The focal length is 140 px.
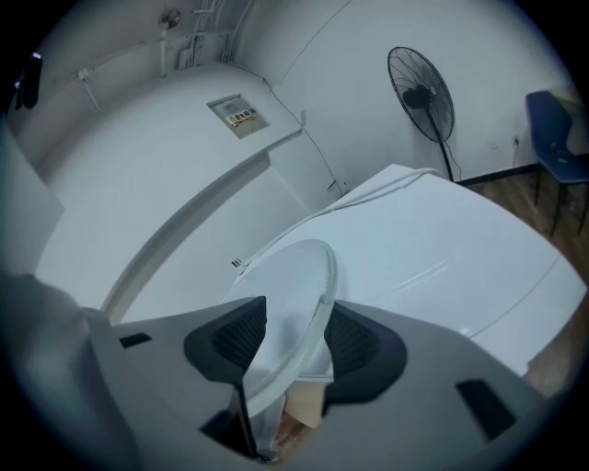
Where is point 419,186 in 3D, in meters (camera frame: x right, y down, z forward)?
(0.151, -0.054, 0.130)

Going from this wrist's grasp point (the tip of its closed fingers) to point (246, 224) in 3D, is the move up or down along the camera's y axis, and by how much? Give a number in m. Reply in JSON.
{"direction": "up", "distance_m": 0.116}

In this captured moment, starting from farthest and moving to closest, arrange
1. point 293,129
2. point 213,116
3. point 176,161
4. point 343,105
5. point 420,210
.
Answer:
point 293,129 → point 343,105 → point 213,116 → point 176,161 → point 420,210

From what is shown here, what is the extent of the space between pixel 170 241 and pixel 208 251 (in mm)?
307

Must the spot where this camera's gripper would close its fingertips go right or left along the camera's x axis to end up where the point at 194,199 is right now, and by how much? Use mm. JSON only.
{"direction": "left", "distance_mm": 748}

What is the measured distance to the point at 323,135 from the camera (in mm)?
1449

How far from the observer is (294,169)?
1.449 metres

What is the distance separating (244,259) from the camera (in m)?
1.150

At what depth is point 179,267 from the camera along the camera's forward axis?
85.8 centimetres

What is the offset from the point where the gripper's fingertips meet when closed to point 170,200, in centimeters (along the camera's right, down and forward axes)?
(-86.0, -27.0, 66.3)

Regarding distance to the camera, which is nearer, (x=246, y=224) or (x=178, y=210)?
(x=178, y=210)

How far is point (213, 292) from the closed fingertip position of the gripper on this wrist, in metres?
1.170

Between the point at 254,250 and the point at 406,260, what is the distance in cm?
121.5

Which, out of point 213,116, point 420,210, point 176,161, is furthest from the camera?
point 213,116

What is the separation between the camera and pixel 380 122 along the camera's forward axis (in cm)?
102.7

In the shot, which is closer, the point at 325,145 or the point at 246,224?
the point at 246,224

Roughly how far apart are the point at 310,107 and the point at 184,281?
2.125m

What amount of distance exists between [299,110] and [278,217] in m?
1.334

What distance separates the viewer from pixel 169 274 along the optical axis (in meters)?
0.811

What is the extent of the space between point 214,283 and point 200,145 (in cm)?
113.6

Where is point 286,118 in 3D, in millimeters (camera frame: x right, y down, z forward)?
(-96, -1377, 1418)

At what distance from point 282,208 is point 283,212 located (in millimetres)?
50

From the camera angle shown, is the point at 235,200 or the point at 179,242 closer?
the point at 179,242

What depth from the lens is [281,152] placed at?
1380 millimetres

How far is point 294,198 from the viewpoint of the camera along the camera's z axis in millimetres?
1517

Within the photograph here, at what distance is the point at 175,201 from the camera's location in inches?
31.00

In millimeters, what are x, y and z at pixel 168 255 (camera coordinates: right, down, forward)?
(-946, 183, 827)
